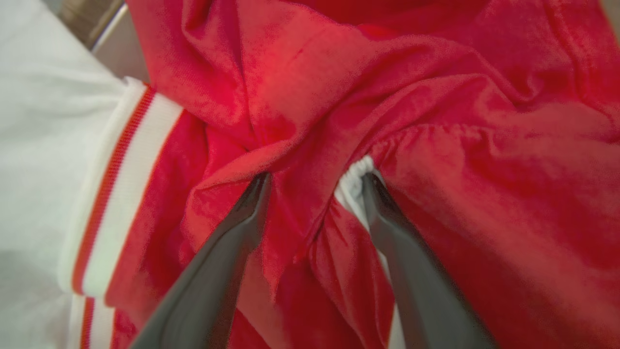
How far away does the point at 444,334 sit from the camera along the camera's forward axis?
5.2cm
